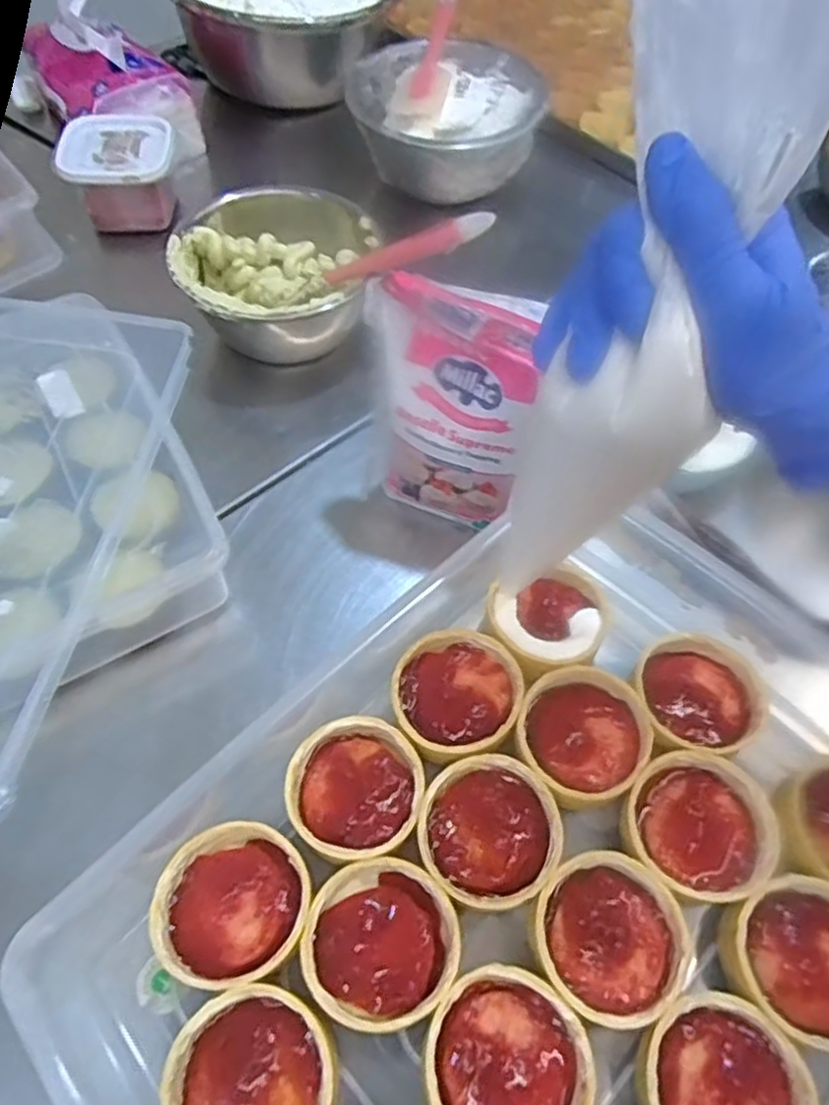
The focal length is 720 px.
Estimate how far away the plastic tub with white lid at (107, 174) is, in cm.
70.8
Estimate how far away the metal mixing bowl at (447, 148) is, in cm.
73.2
